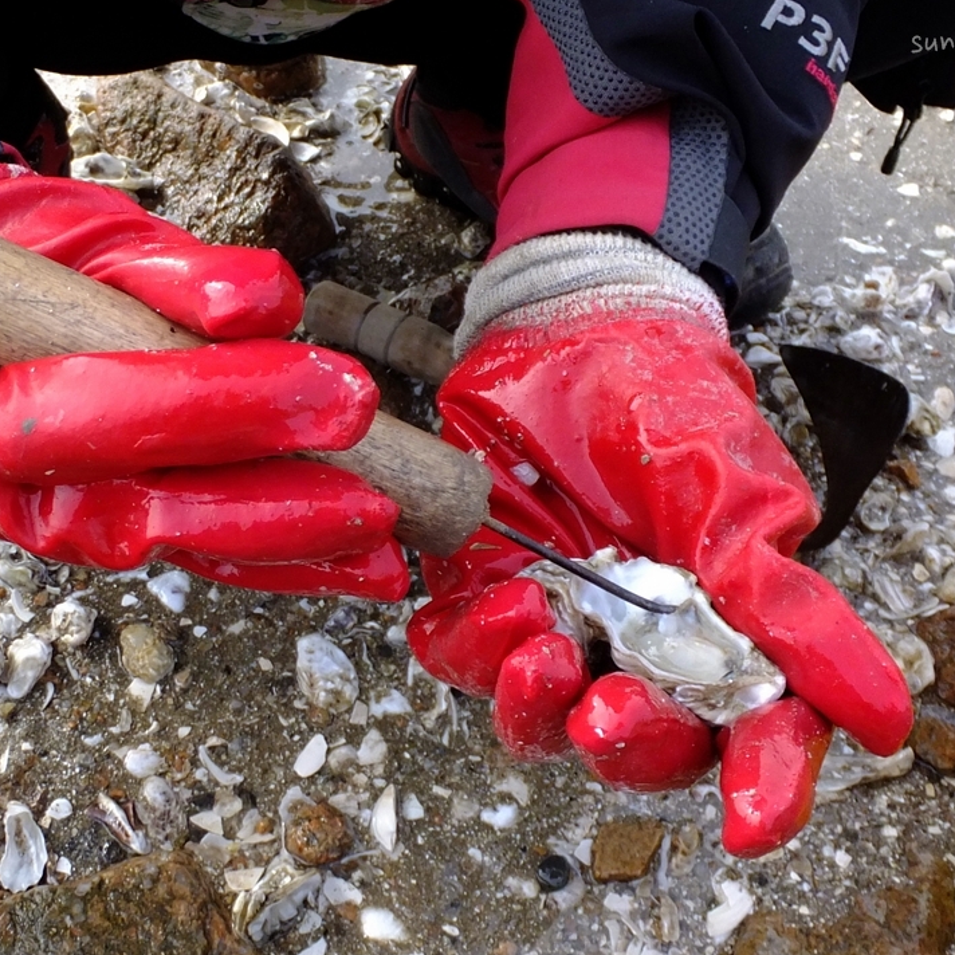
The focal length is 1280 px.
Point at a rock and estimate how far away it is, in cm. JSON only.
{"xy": [215, 169], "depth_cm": 76.2}
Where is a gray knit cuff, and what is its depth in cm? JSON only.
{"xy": [581, 283], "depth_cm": 47.8}
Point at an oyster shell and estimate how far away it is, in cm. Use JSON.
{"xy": [667, 639], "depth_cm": 42.6}
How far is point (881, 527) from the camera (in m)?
0.617
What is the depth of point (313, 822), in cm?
51.8
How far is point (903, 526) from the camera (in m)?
0.620
